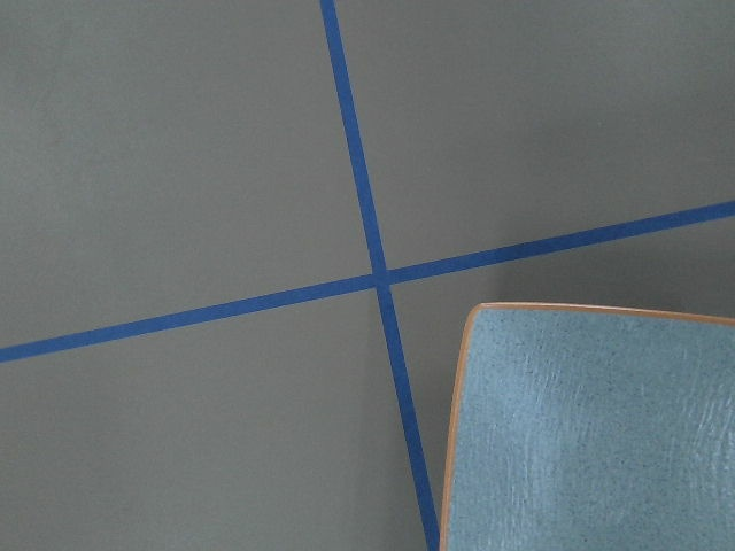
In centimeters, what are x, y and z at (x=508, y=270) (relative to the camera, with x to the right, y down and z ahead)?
(9.8, -0.5, 37.2)

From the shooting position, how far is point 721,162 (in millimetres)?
367

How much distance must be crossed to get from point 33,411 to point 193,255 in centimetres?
16.4

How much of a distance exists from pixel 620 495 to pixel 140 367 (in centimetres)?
32.7

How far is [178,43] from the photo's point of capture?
0.397m

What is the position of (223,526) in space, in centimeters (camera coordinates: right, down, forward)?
(-10.1, 17.5, 37.5)

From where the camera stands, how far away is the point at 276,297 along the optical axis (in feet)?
1.249

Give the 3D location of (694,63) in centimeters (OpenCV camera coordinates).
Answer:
(22.9, -15.0, 37.2)

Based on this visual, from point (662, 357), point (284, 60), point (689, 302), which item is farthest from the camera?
point (284, 60)

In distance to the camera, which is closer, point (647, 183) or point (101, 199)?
point (647, 183)

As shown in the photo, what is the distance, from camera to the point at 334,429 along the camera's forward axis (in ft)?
1.228

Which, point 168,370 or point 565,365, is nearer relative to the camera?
point 565,365

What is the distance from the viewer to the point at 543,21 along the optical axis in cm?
38.0

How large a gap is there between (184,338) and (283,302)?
0.076m

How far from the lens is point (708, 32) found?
0.373 m

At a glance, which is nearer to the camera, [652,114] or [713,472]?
[713,472]

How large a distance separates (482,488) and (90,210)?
0.333m

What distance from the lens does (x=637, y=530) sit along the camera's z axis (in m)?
0.310

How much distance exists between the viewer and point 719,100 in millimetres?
369

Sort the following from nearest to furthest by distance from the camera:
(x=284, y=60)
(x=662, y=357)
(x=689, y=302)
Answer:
1. (x=662, y=357)
2. (x=689, y=302)
3. (x=284, y=60)

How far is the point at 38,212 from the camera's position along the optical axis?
0.396m

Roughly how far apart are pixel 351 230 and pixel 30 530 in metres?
0.319

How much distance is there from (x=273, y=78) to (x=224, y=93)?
38 mm
